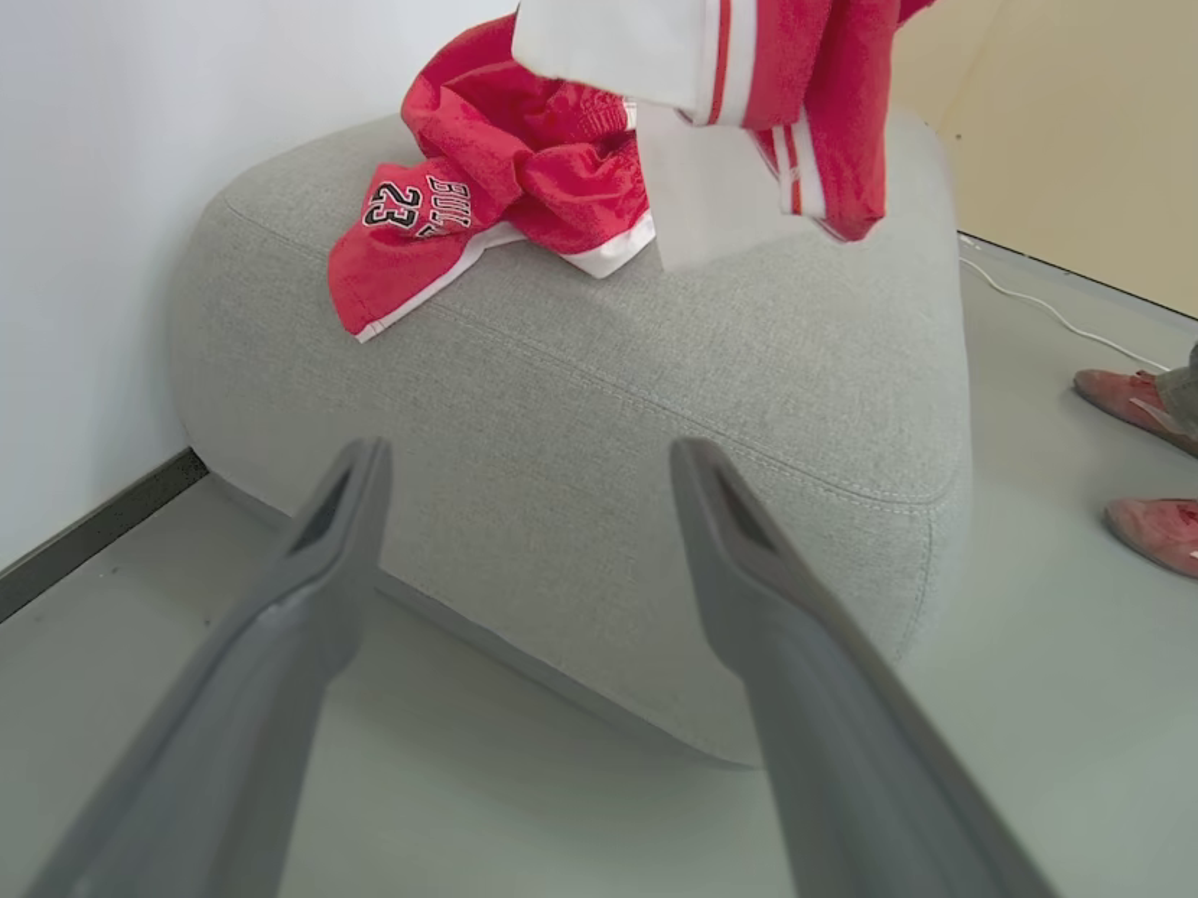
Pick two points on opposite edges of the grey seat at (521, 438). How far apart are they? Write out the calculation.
Actual span: about 55.0 cm
Endpoints: (186, 438), (970, 440)
Span in pixels = sqrt((970 - 186)^2 + (440 - 438)^2) = 784 px
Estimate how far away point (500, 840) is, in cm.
48.6
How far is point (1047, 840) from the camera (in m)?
0.556
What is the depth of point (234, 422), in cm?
50.8
